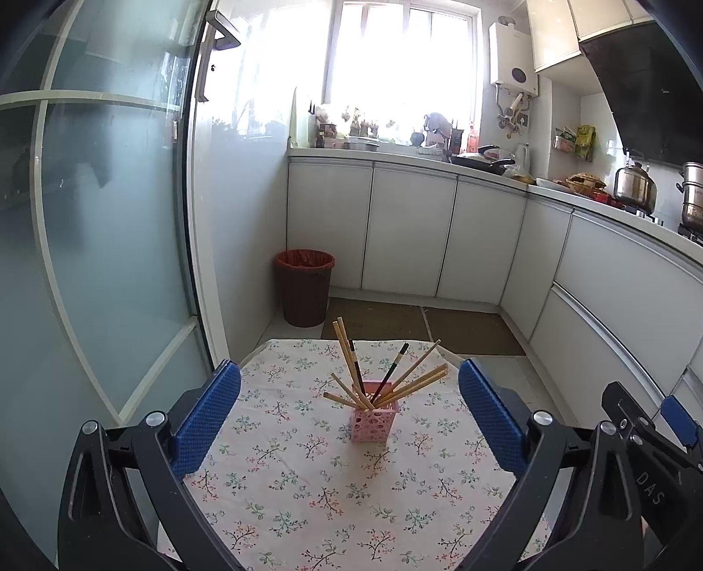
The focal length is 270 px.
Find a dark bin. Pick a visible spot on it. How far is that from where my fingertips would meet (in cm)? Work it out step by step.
Where the fingertips would meet: pixel (351, 358), depth ≈ 13.1 cm
Dark bin: pixel (303, 272), depth ≈ 108.8 cm
Ahead = object depth - fingertip depth = 108.8 - 13.1 = 95.7 cm
Right of the fingertips ≈ -19.4 cm
Down from the fingertips ≈ -9.6 cm
Total distance = √(ahead² + right² + down²) = √(95.7² + (-19.4)² + (-9.6)²) = 98.1 cm
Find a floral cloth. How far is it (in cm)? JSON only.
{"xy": [284, 486], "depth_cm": 34.6}
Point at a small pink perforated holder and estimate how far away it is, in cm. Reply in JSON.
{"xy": [369, 425], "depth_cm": 42.8}
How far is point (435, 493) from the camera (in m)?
0.346
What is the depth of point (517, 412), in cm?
7.0
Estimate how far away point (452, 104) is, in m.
1.493
